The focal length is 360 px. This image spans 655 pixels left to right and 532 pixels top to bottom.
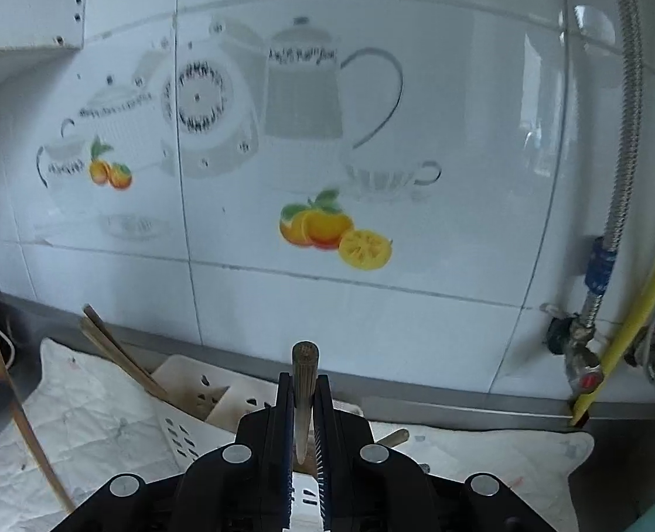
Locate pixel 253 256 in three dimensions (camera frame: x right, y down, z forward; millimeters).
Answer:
(-69, -10, 333)

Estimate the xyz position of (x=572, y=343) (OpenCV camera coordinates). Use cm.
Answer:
(22.3, 6.4, 26.5)

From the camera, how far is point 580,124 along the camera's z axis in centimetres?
22.4

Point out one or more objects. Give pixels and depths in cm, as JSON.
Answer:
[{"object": "white utensil basket", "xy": [188, 394], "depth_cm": 33.2}]

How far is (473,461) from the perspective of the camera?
339 millimetres

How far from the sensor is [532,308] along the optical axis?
0.977 feet

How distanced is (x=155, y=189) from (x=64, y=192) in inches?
5.85

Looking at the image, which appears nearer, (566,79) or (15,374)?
(566,79)

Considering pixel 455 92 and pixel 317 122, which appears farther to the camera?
pixel 317 122

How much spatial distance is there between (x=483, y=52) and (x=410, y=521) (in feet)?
0.948

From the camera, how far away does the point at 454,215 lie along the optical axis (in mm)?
281

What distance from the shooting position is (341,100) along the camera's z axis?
26.1 cm

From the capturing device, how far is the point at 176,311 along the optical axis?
15.08 inches

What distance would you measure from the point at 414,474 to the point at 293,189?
0.259m

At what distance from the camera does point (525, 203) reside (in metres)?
0.263

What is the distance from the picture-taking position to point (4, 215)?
383 millimetres

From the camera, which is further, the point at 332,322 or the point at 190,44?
the point at 332,322

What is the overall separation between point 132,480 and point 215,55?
30.6 cm
